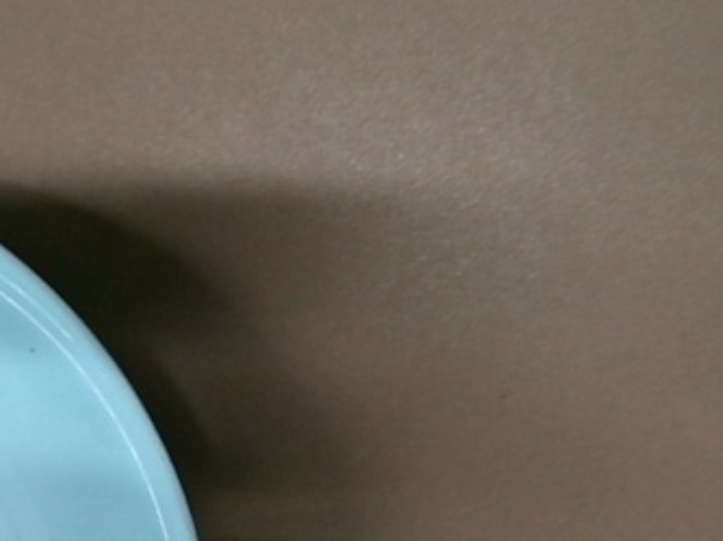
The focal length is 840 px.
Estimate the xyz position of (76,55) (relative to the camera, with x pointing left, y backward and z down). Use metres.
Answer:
(0.056, -0.162, -0.042)

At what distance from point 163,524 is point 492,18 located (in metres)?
0.117

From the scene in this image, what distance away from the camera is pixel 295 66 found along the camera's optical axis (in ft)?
0.548

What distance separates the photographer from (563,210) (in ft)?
0.571

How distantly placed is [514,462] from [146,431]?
7.7 centimetres

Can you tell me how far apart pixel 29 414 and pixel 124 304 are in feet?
0.095

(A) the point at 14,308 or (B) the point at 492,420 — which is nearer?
(A) the point at 14,308

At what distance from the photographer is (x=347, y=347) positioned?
0.172 meters

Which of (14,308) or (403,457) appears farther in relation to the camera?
(403,457)

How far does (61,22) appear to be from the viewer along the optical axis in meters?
0.162

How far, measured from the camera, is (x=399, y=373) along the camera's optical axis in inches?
6.81

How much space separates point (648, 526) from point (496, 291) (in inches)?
2.36

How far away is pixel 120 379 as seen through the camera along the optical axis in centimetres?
14.6

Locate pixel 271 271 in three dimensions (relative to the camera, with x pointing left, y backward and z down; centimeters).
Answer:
(1.8, -17.0, 0.0)

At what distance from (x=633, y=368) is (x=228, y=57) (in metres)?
0.103

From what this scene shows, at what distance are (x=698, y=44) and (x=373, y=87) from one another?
64mm

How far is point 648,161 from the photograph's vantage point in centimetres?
17.5

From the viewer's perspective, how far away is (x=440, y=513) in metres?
0.176

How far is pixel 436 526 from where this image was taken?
17.6 cm

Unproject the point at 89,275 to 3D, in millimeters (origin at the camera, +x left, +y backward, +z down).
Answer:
(55, -166, 1)
